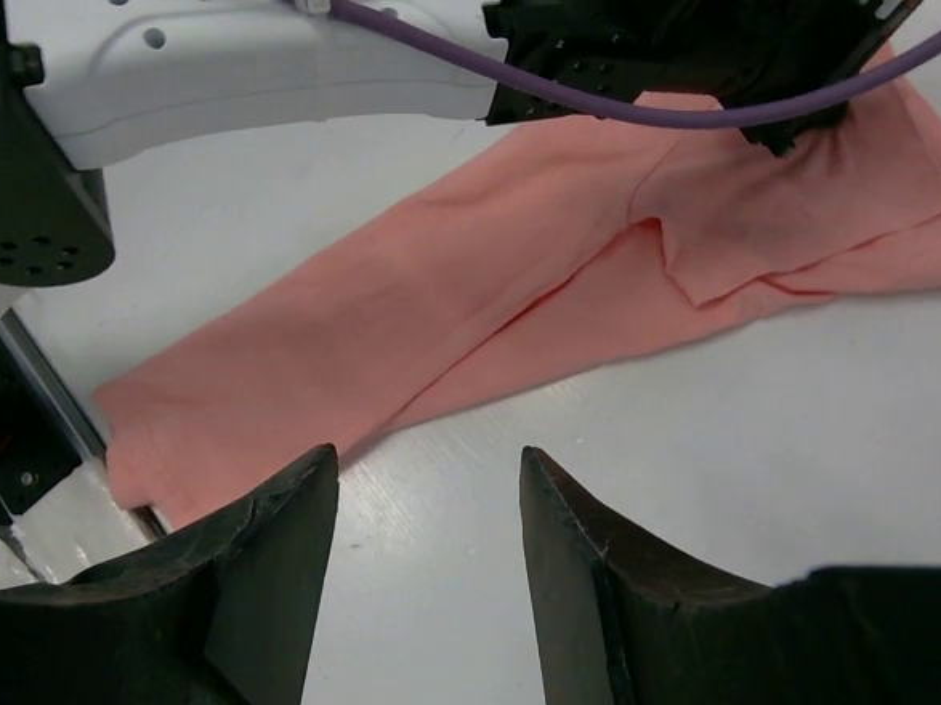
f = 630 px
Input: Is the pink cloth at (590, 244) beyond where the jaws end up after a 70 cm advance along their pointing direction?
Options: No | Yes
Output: No
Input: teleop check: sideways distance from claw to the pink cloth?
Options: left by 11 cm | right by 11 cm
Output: right by 11 cm
